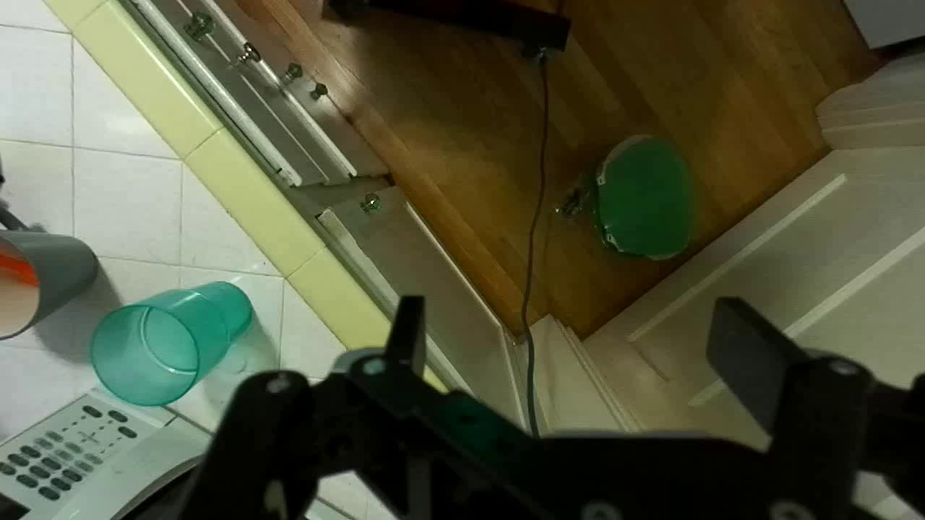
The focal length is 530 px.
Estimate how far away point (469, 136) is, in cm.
140.7
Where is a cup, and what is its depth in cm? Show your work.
Position in the image: (162, 340)
Edges: (97, 373), (252, 316)
Size in the image = √((252 - 97)² + (373 - 316)²) = 165 px
Actual size ≈ 14.4 cm
Distance = focal length · actual size / size in the image = 530 · 14.4 / 165 = 46.3 cm
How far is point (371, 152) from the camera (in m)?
1.31
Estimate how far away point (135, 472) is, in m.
0.44
